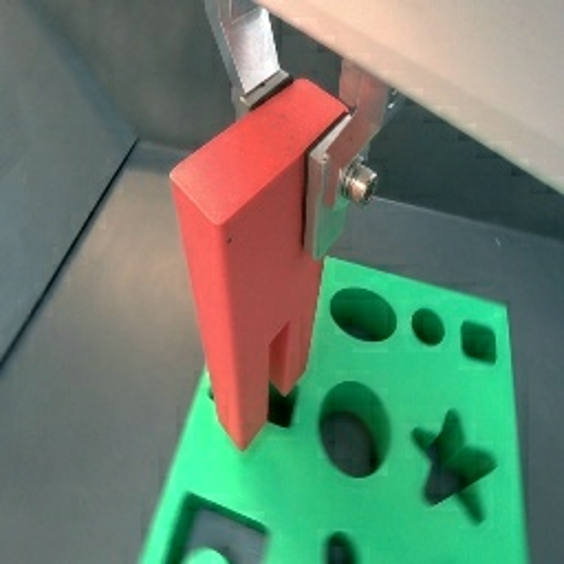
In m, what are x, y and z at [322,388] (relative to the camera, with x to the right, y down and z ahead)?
(0.036, 0.061, 0.262)

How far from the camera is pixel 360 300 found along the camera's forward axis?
1.018ft

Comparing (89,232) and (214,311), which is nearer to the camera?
(214,311)

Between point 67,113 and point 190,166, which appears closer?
point 190,166

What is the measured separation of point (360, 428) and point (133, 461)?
0.20 metres

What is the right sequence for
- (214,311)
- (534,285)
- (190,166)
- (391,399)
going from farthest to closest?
(534,285) → (391,399) → (214,311) → (190,166)

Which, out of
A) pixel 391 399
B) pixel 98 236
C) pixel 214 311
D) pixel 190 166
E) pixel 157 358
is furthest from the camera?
pixel 98 236

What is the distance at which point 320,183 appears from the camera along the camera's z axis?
0.377 feet

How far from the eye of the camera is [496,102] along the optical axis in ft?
0.21

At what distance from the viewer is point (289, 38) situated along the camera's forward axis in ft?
1.16

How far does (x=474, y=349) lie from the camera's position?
29.7 centimetres

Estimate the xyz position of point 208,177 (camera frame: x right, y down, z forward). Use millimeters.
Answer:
(-21, -25, 108)

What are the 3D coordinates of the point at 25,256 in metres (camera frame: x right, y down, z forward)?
(-0.262, -0.020, 0.356)

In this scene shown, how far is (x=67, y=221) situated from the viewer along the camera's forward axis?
394mm

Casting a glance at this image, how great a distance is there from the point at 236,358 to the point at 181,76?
1.142 feet

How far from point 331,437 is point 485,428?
0.12 m

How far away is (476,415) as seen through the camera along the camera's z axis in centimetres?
25.0

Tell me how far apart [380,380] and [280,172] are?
193 millimetres

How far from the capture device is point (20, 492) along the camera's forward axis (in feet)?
0.93

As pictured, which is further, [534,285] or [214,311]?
[534,285]

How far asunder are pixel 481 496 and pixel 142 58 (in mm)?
464

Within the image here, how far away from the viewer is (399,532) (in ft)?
0.72

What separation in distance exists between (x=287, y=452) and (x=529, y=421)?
218 mm
